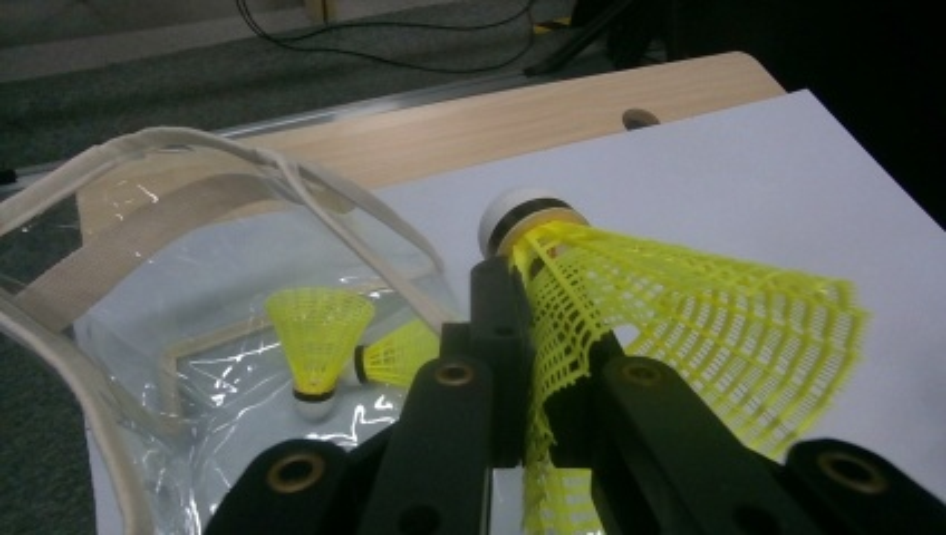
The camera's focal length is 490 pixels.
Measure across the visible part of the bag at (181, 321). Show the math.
Real span ≈ 15.2 cm
Edge pixels: (72, 388), (379, 201)
Span in the image = √((379 - 72)² + (388 - 201)²) = 359 px
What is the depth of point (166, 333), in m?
0.326
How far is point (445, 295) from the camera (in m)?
0.383
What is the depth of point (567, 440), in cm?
7.9
